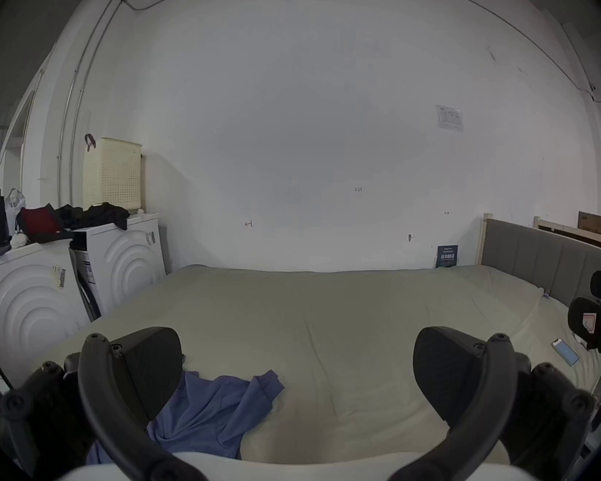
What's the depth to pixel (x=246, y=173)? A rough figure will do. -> Approximately 1.14 metres
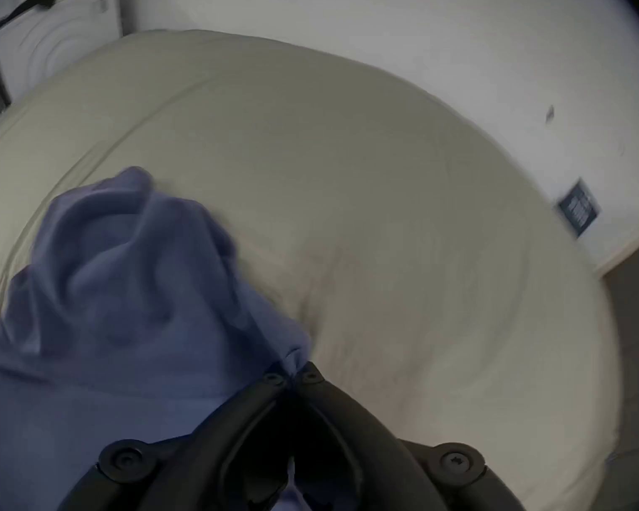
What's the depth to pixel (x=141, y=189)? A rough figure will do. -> Approximately 0.14 metres
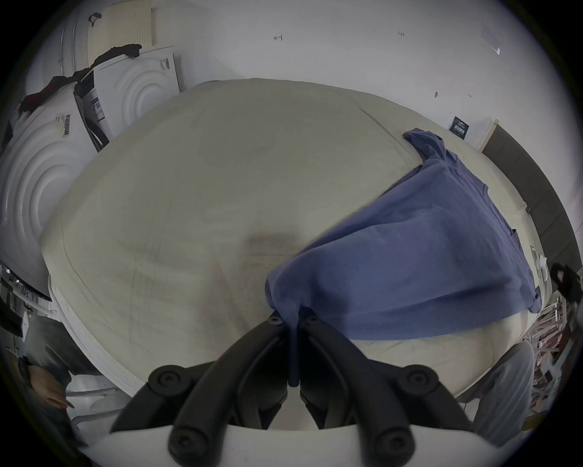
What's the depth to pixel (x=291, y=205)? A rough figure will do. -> Approximately 0.18 metres
